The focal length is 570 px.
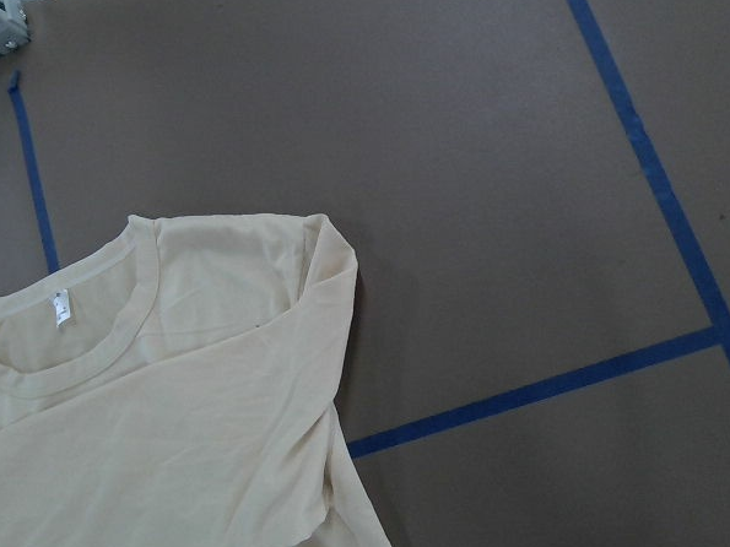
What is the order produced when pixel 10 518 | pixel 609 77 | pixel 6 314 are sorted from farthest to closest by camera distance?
pixel 6 314
pixel 10 518
pixel 609 77

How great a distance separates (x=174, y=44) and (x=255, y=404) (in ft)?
0.870

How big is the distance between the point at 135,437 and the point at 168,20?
0.981 feet

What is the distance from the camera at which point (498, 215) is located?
1.100 feet

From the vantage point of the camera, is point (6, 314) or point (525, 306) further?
point (6, 314)

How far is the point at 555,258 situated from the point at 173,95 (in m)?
0.287

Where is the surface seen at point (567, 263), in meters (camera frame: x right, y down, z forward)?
(0.114, -0.006, 0.321)

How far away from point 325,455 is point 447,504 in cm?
7.4

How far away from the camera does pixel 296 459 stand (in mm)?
320

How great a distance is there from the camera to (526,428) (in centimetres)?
31.6

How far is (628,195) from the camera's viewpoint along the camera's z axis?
1.041 ft

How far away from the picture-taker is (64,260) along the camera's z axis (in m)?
0.418

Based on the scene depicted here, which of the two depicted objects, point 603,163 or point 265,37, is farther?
point 265,37

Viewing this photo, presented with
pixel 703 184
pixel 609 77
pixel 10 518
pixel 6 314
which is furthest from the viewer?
pixel 6 314

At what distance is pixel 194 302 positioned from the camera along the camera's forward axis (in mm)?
382

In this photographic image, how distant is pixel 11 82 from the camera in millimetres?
450

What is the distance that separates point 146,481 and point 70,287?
0.497 ft

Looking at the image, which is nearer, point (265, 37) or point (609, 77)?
point (609, 77)

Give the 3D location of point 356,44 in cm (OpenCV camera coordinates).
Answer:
(-0.6, -15.1, 37.5)

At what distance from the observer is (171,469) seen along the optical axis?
1.188 feet

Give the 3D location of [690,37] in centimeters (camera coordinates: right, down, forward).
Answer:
(18.2, -13.3, 31.9)

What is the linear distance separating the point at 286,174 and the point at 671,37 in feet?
0.794

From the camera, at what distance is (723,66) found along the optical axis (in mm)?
312
